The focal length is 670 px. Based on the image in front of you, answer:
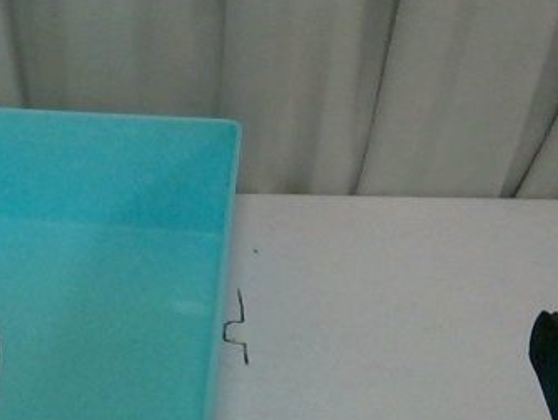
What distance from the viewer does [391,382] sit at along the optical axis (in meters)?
0.438

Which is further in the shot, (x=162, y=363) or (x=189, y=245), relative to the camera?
(x=189, y=245)

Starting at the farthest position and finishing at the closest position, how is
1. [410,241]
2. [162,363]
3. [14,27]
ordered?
[410,241] → [14,27] → [162,363]

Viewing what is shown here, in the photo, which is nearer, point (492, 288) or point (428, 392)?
point (428, 392)

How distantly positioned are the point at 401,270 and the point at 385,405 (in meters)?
0.137

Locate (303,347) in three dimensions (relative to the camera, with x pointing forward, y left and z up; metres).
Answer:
(0.453, -0.015, -0.090)

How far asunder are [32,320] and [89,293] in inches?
1.78

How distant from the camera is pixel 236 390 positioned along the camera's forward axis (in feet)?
1.366

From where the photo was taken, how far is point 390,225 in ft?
1.923

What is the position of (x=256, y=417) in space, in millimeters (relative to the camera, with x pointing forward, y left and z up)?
(402, 14, -122)

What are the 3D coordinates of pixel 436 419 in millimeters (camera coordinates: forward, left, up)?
(417, -93, -124)

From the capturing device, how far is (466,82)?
541 millimetres

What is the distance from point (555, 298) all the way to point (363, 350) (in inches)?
6.58

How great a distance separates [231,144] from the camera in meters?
0.499

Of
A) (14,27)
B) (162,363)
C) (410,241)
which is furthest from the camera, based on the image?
(410,241)

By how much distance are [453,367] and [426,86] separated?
0.708 ft

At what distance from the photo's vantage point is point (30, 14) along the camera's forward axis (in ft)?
1.596

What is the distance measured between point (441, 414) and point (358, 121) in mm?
245

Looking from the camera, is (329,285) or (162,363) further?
(329,285)

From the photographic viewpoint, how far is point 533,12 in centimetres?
50.7

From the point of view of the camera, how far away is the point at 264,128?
1.834 feet

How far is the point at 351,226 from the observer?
578 millimetres

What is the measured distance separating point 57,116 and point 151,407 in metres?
0.226
